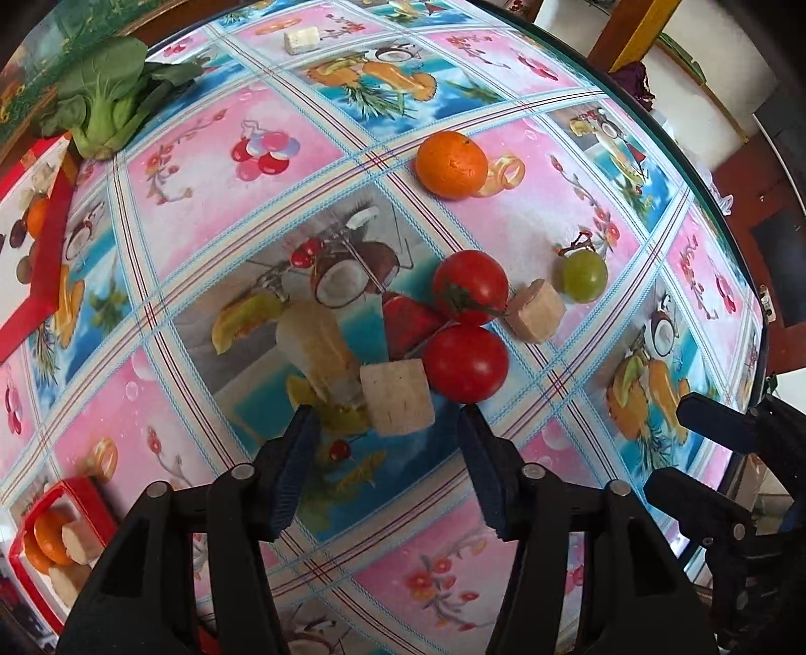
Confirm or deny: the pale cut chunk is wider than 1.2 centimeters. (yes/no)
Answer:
yes
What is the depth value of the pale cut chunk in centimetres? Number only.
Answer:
10.7
